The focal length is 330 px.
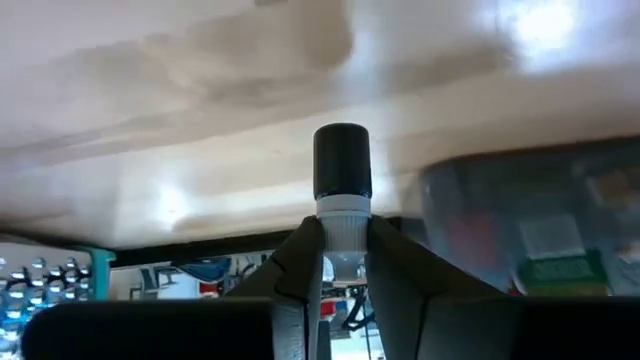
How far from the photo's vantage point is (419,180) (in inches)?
8.33

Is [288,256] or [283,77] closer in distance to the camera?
[288,256]

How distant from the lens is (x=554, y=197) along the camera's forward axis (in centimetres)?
17.4

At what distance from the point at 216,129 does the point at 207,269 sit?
0.942 ft

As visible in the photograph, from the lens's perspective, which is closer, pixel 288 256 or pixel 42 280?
pixel 288 256

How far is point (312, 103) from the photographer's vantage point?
0.411 feet

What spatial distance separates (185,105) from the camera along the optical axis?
119 mm

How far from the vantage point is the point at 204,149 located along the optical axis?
0.153 metres

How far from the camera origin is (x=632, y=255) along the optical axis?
0.189 metres

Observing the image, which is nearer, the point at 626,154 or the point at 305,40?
the point at 305,40

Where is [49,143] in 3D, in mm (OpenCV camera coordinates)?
(-113, -14, 135)

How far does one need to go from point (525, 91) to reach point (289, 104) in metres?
0.095

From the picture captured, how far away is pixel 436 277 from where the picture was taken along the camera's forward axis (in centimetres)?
6.5

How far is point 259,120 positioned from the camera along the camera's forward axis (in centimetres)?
13.4

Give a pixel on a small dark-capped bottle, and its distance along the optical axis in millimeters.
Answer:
(341, 179), 97 millimeters

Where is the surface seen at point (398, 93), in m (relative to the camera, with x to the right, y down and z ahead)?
(0.031, -0.032, 0.125)

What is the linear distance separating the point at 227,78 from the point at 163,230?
0.230 metres

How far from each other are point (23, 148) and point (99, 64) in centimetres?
7.6
